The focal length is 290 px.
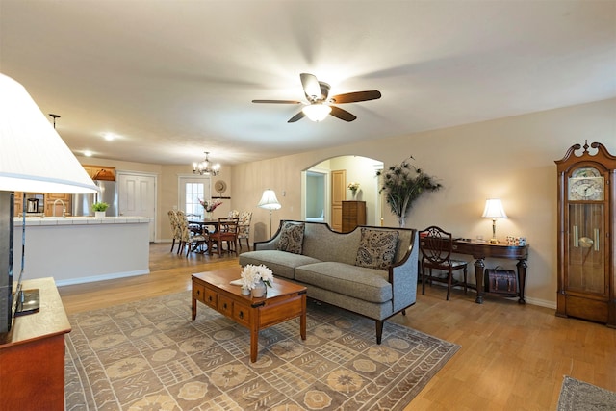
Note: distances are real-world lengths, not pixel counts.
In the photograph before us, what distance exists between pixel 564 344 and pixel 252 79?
12.7 feet

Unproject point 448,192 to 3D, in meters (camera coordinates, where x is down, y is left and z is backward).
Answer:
(-0.21, -2.23, -4.57)

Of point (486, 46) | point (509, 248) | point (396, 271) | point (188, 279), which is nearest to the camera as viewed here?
point (486, 46)

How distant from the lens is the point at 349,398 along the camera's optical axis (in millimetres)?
1862

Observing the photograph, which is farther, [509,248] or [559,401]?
[509,248]

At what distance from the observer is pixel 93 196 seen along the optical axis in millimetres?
7406

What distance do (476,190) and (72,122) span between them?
246 inches

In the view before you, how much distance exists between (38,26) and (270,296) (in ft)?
8.62

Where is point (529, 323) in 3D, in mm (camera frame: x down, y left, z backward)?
(1289, -2416, -3125)

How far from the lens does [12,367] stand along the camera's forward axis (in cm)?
107

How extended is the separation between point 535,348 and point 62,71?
507cm

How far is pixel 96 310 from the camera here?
129 inches

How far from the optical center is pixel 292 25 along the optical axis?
6.66ft

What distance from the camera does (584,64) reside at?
8.31ft

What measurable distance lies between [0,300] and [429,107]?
407 centimetres

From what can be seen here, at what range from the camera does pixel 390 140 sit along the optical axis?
17.2 ft

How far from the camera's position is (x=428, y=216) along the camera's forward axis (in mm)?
4785

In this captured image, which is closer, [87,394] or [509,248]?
[87,394]

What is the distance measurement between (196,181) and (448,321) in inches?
326

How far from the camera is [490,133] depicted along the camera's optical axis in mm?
4117

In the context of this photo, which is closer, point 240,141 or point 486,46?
point 486,46

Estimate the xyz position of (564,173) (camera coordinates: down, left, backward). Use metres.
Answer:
(-0.37, -2.96, -3.31)

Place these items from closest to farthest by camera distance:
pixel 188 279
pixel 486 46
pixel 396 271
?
pixel 486 46
pixel 396 271
pixel 188 279
